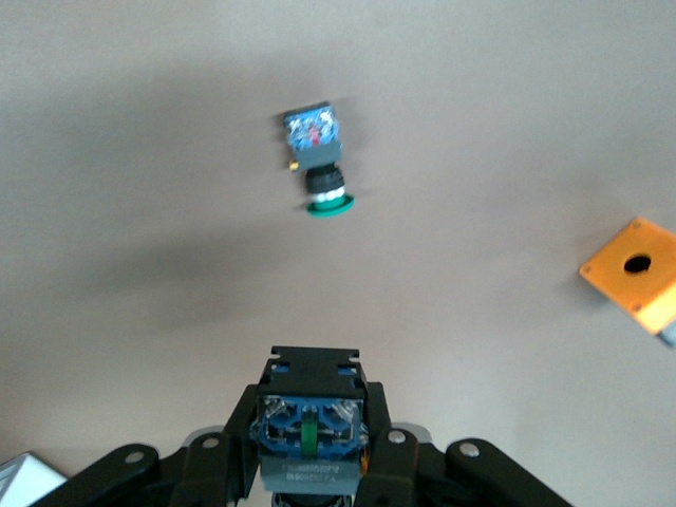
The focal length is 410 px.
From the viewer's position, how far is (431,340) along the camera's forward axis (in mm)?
418

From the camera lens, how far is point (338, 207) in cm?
30.5

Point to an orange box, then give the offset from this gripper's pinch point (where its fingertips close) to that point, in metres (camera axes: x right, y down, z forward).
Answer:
[639,269], offset (0.269, -0.047, 0.186)

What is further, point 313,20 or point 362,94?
point 362,94

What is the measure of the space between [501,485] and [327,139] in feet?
0.773

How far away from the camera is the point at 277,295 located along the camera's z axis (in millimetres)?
369

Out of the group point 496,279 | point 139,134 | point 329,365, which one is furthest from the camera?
point 496,279

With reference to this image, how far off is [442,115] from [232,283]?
0.221 meters

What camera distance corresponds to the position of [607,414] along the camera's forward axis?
0.514 meters

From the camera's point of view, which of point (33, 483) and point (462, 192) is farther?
point (33, 483)

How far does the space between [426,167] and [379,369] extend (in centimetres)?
21.6

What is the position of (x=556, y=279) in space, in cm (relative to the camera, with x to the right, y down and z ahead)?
(21.2, 2.4, 39.9)

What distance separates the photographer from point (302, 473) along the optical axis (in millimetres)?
128

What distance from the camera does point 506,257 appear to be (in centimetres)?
38.0

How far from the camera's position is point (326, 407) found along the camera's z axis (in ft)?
0.414

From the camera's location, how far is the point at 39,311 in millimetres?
346

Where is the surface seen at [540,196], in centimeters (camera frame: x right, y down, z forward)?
(17.4, -5.1, 35.4)

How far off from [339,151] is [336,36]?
77 millimetres
